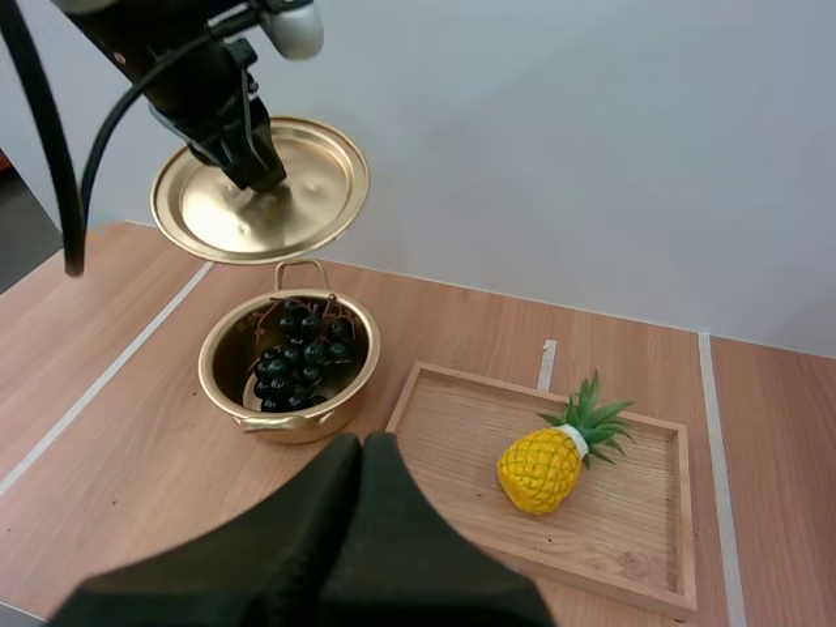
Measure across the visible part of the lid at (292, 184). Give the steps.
Real size ≈ 16.9 cm
Edge pixels: (161, 228), (365, 160)
Size in the image = √((365 - 161)² + (228 - 160)²) = 215 px
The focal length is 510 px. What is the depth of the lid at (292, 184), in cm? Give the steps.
Distance from the camera = focal length · real size / size in the image = 510 · 16.9 / 215 = 40.1 cm
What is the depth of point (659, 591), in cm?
36.0
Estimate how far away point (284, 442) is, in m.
0.465
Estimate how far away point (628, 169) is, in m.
0.464
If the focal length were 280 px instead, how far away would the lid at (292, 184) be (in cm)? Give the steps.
Distance from the camera = focal length · real size / size in the image = 280 · 16.9 / 215 = 22.0 cm
